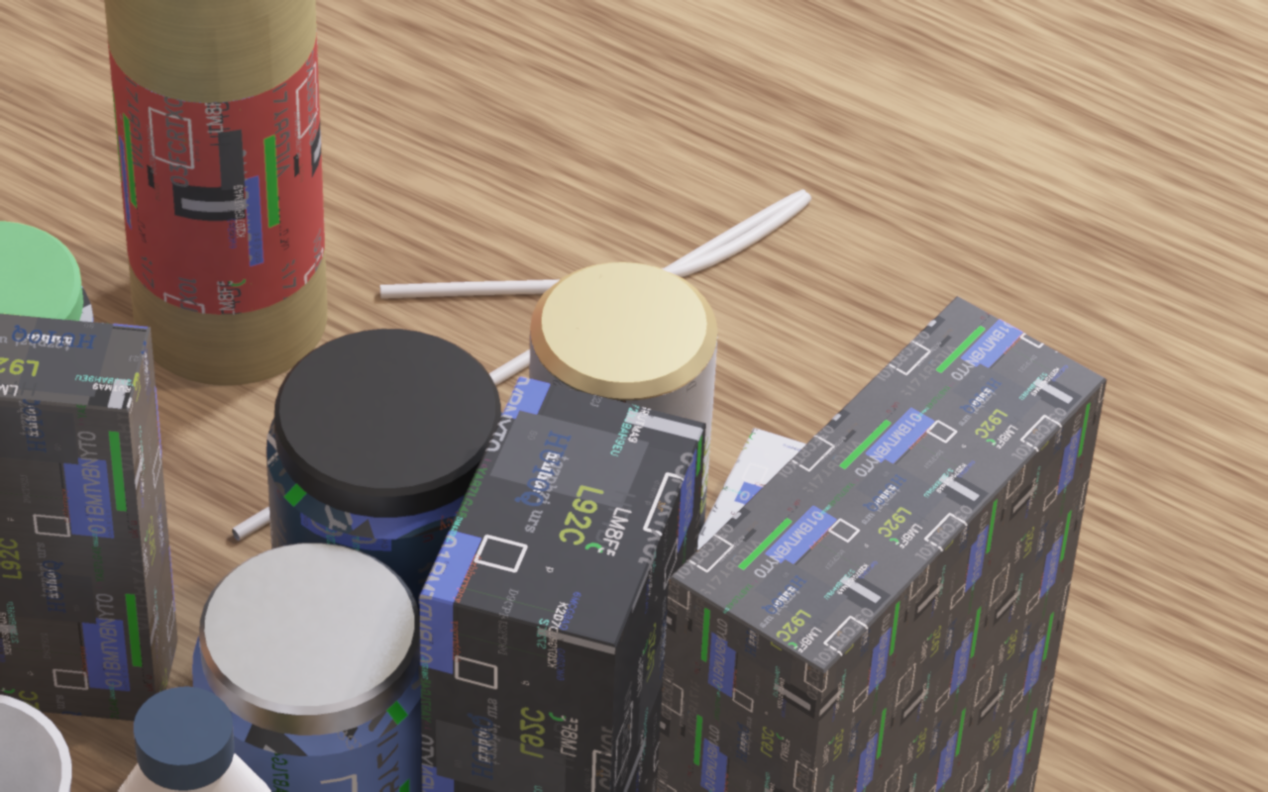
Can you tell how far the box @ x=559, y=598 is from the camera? roughly 1.24 m
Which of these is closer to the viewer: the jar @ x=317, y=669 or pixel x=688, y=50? the jar @ x=317, y=669
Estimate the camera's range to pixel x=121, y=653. roughly 1.37 m
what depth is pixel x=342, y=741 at roughly 1.28 m
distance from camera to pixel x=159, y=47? roughly 1.39 m
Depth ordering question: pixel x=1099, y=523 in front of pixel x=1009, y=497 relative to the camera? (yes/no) no
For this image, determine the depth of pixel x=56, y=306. roughly 1.35 m
